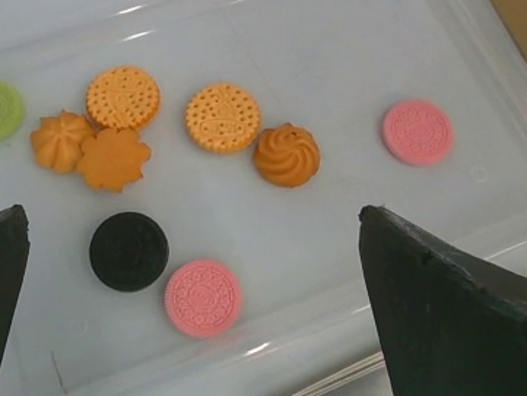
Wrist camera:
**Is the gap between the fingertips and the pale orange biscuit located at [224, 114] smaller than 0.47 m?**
Yes.

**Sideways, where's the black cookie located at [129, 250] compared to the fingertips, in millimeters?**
Left: 37 mm.

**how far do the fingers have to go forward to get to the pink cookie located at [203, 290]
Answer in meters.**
0.068 m.

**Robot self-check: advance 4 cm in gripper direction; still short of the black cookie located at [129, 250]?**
Yes.

